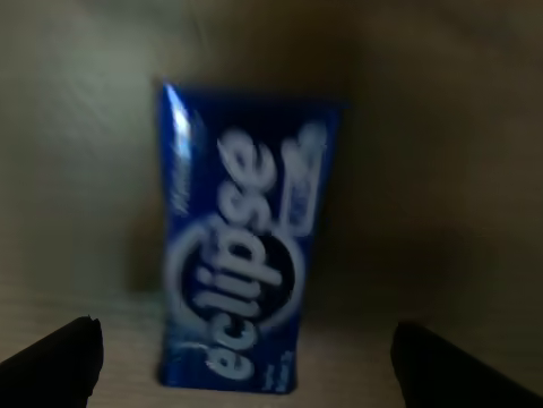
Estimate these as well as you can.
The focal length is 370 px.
Prompt: Estimate depth: the surface at (423, 274). Tell me briefly.
Response: The surface at (423, 274) sits about 12.2 centimetres away.

Prompt: What's the distance to the surface at (433, 155) from the camera position? Tell me briefly.
Response: Its depth is about 11.0 centimetres.

Prompt: Checking: how far is the surface at (270, 196) from the surface at (282, 183)? Tell me briefly.
Response: Looks like 0.4 centimetres.

